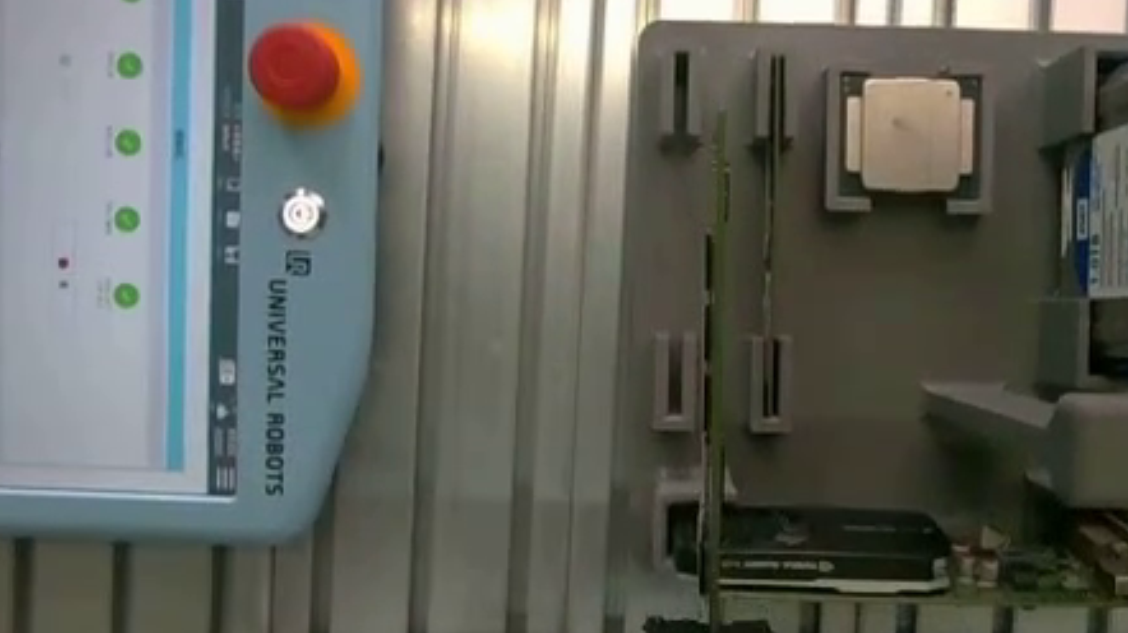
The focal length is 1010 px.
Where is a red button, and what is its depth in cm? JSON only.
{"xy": [294, 62], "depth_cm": 34.1}
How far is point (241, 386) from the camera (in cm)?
36.9
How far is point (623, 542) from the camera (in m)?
0.406
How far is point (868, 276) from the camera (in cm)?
39.8
